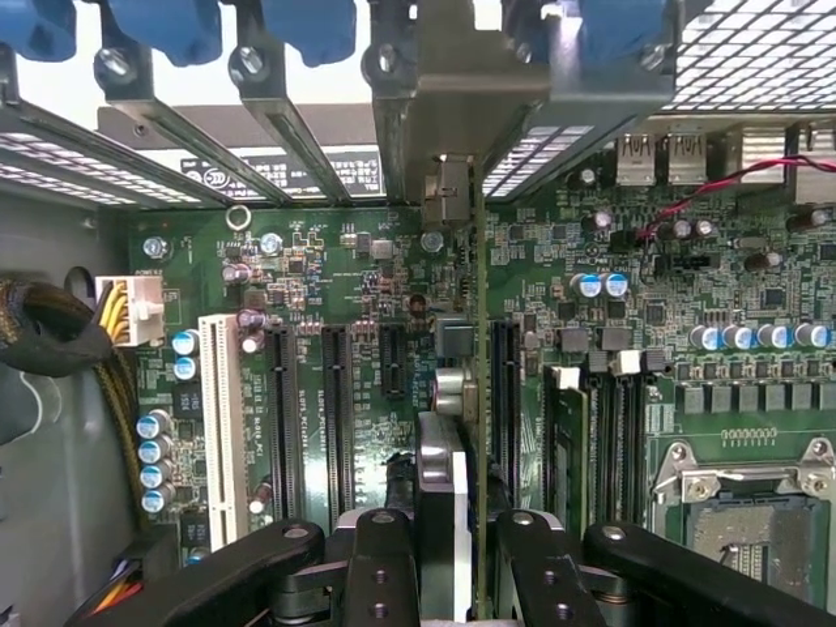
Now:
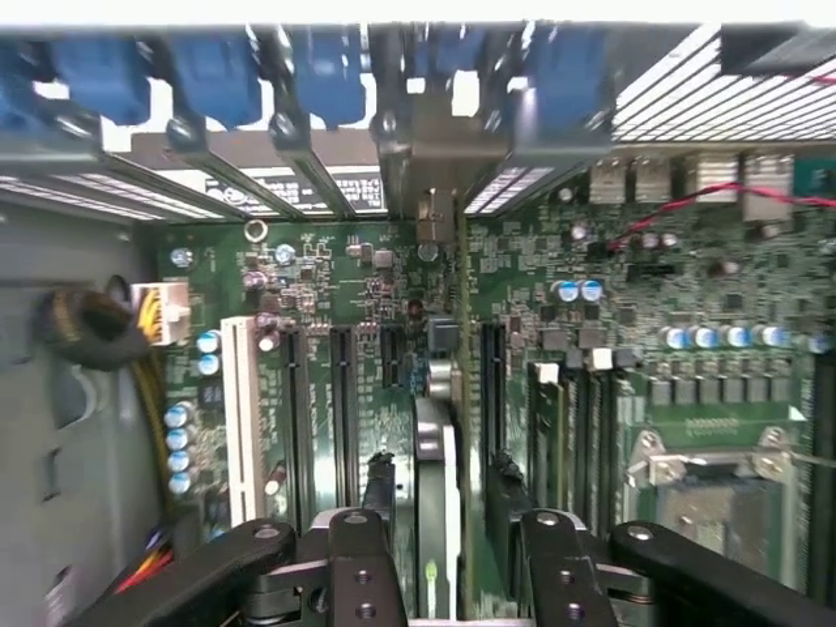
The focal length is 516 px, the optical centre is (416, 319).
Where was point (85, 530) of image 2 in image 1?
[36, 562]
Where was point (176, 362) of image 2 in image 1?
[149, 365]
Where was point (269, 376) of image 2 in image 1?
[254, 382]
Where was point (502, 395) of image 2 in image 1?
[515, 402]
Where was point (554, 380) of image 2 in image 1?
[575, 386]
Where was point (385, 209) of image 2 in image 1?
[384, 193]
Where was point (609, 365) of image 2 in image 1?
[637, 368]
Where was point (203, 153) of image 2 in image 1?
[148, 101]
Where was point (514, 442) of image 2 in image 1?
[528, 454]
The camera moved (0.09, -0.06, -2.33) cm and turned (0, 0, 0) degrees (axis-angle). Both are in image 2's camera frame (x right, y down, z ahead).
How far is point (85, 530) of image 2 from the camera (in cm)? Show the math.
In image 1: (36, 562)
Lens distortion: small
Without the rotation = (36, 562) rotated by (0, 0, 0) degrees = (36, 562)
Parallax in x = 36 - 85 = -49 px
Pixels from centre = 36 - 416 = -380 px
Depth = (focal length × move right - pixels from centre × move ahead) / parallax = (516 × 0.09 - (-380) × (-2.33)) / (-49) = (46.44 - 885.4) / (-49) = -838.96 / (-49) = 17.1 cm
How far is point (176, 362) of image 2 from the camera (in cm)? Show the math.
In image 1: (149, 365)
Lens distortion: small
Without the rotation = (149, 365) rotated by (0, 0, 0) degrees = (149, 365)
Parallax in x = 149 - 176 = -27 px
Pixels from centre = 149 - 416 = -267 px
Depth = (focal length × move right - pixels from centre × move ahead) / parallax = (516 × 0.09 - (-267) × (-2.33)) / (-27) = (46.44 - 622.11) / (-27) = -575.67 / (-27) = 21.3 cm
